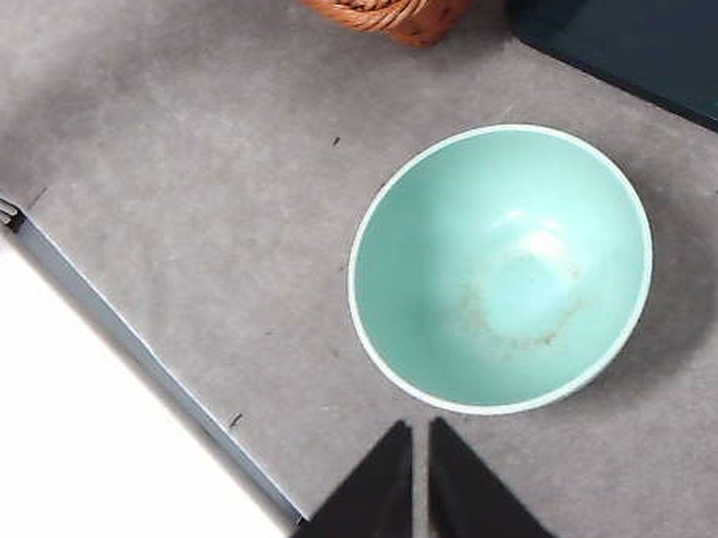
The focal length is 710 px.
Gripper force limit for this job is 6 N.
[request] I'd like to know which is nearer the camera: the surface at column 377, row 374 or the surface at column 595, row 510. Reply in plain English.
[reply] Between the surface at column 377, row 374 and the surface at column 595, row 510, the one more in the foreground is the surface at column 595, row 510.
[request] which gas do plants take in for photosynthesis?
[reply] Carbon dioxide
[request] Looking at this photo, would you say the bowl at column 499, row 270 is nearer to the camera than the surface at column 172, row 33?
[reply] yes
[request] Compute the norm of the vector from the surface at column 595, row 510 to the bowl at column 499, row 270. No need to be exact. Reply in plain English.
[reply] The Euclidean distance from the surface at column 595, row 510 to the bowl at column 499, row 270 measures 111 millimeters.
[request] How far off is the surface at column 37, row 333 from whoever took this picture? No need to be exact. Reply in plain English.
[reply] Along the camera's viewing axis, the surface at column 37, row 333 is 433 millimeters out.
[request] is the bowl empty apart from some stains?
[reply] Yes, just some brownish marks.
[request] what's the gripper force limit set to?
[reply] 6 N
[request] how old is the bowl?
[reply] Can't tell that from a photo.
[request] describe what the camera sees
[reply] A mint-green round bowl sits on a mottled grey surface, with part of a woven brown item and a dark flat object at the top, a white area at lower left and dark gripper fingers at the bottom.
